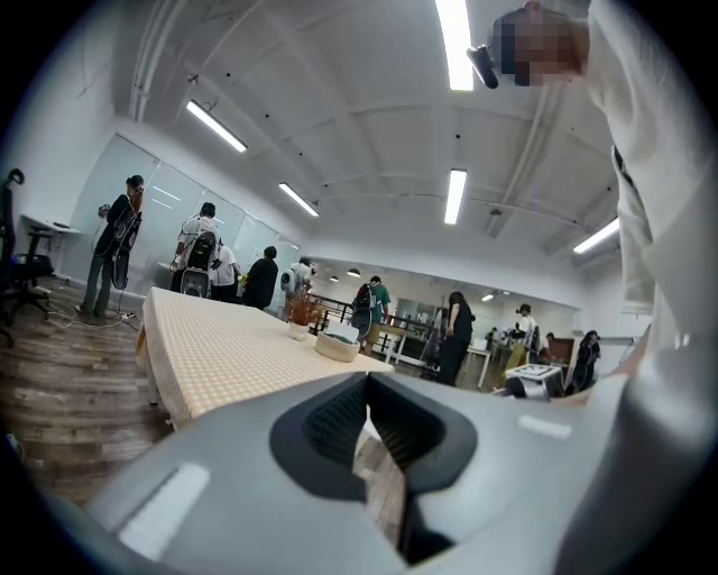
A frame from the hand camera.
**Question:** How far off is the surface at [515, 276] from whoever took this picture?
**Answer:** Roughly 306.4 cm.

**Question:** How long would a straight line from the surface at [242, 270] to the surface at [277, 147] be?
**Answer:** Roughly 271.6 cm.

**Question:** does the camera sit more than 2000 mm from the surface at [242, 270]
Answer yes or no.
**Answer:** yes

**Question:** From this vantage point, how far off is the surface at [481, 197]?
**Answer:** Its depth is about 272.7 cm.

